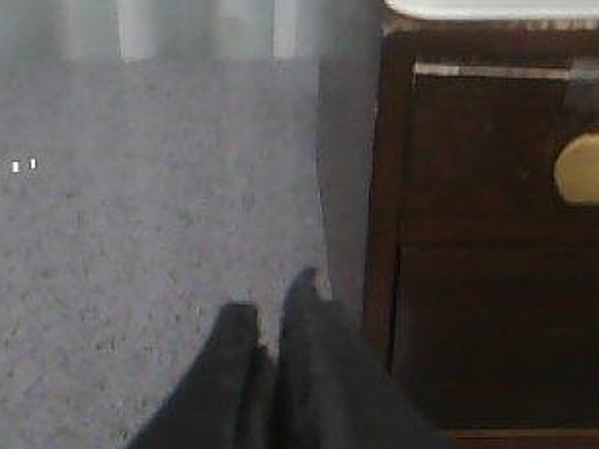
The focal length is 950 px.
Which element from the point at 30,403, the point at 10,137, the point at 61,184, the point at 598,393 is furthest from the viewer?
the point at 10,137

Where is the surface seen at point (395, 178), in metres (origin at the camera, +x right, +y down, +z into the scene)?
(0.036, -0.017, 0.357)

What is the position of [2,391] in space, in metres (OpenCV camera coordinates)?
(-0.143, 0.080, 0.469)

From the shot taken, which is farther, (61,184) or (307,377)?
(61,184)

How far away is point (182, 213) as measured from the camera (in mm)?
595

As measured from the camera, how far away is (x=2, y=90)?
2.424 feet

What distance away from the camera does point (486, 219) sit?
0.364 meters

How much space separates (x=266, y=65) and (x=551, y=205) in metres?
0.459

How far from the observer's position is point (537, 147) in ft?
1.138

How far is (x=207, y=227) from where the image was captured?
22.98 inches

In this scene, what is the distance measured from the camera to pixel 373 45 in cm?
34.5

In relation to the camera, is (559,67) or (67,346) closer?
(559,67)

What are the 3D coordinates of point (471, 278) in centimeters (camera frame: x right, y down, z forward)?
(6.7, 2.1, 38.0)

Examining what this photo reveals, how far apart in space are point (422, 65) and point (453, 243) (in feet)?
0.250

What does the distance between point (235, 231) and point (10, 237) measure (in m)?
0.134

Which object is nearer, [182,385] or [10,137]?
[182,385]

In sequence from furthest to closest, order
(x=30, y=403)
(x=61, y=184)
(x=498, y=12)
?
1. (x=61, y=184)
2. (x=30, y=403)
3. (x=498, y=12)

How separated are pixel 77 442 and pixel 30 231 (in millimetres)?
177

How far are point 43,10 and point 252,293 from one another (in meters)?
0.364

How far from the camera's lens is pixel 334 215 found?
1.703 feet

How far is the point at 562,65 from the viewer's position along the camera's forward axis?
33.0 centimetres

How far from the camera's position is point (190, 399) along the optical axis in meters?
0.095

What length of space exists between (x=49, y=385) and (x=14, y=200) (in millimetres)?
176
